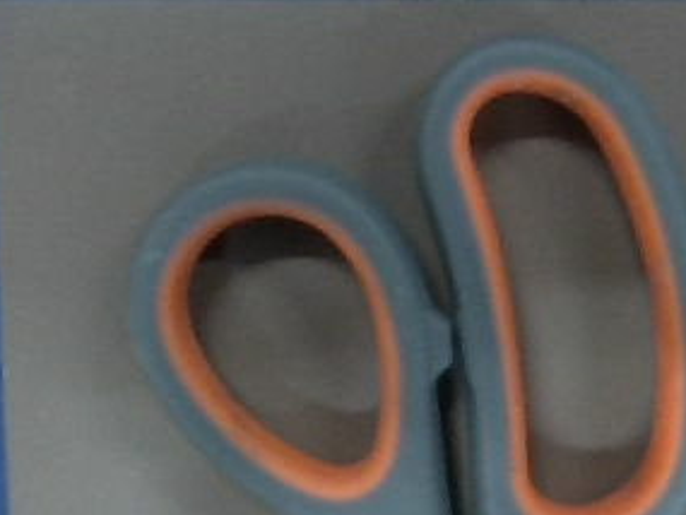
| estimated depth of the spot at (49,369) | 163 millimetres |
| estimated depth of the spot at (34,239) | 162 millimetres |
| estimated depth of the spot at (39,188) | 161 millimetres |
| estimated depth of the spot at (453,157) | 154 millimetres |
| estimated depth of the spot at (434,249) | 159 millimetres |
